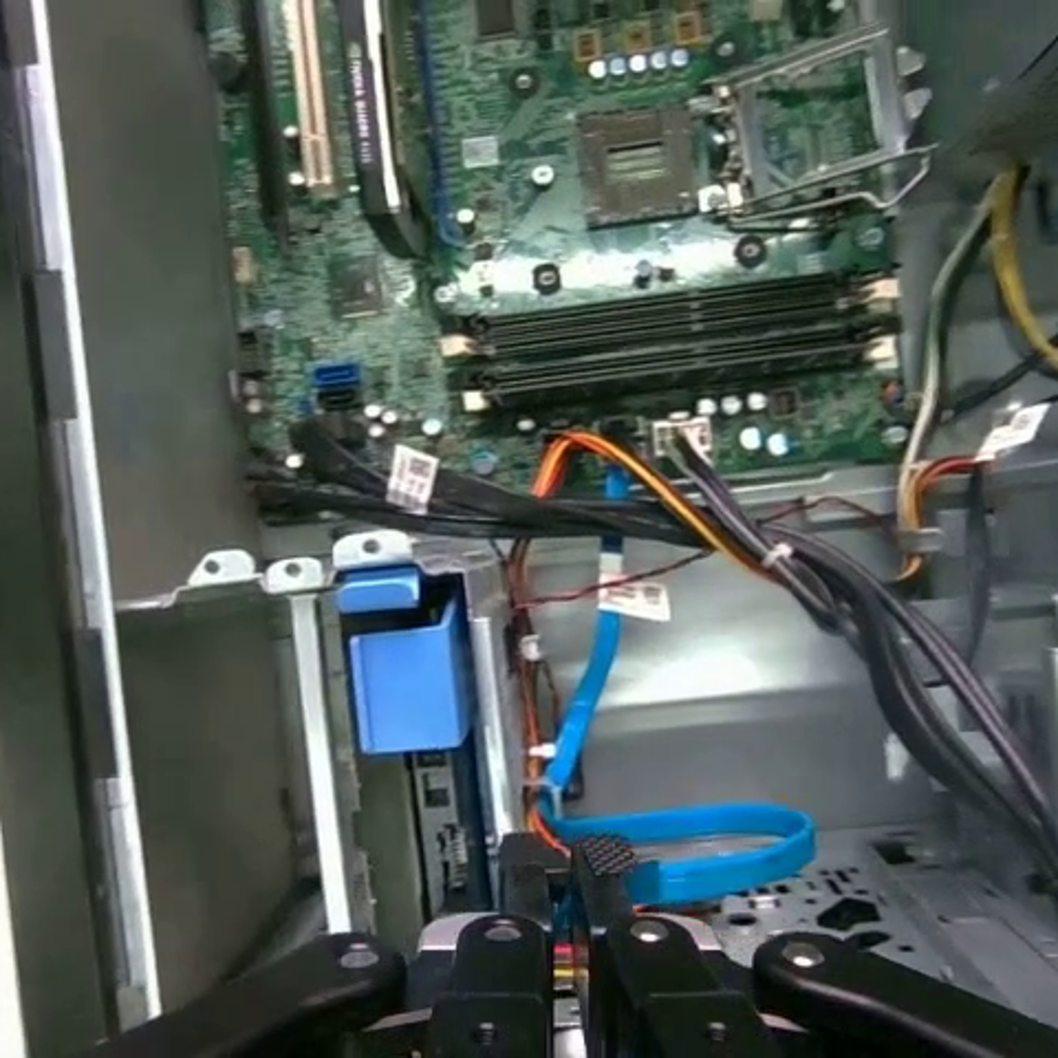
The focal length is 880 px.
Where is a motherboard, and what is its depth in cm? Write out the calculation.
Pixel: (525, 219)
Edge pixels: (232, 243), (891, 243)
Size in the image = 891 - 232 = 659 px
True size ≈ 24.6 cm
Distance from the camera = focal length * true size / size in the image = 880 * 24.6 / 659 = 32.8 cm
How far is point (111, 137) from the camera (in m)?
0.22
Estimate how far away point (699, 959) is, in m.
0.10
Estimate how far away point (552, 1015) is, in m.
0.09
